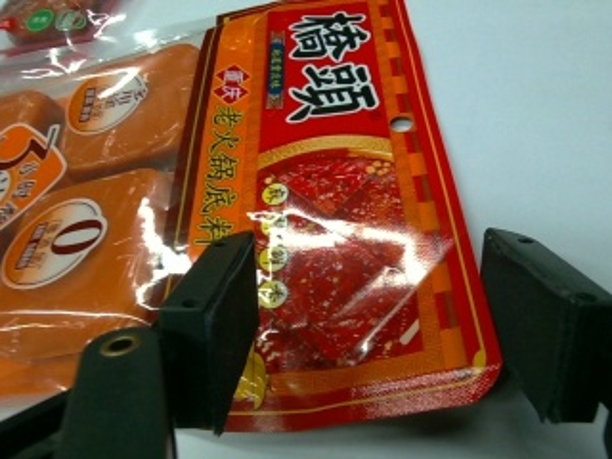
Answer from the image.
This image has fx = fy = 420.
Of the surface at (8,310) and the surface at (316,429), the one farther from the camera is the surface at (8,310).
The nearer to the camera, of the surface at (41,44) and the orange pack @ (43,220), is the orange pack @ (43,220).
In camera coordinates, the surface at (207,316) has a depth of 6.8 cm.
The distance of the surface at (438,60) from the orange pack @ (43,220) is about 15.8 cm.
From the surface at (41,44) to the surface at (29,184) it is 13.6 cm.
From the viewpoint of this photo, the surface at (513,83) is 14.5 cm away.
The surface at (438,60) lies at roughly 16.2 cm from the camera.
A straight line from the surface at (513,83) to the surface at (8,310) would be 18.6 cm long.
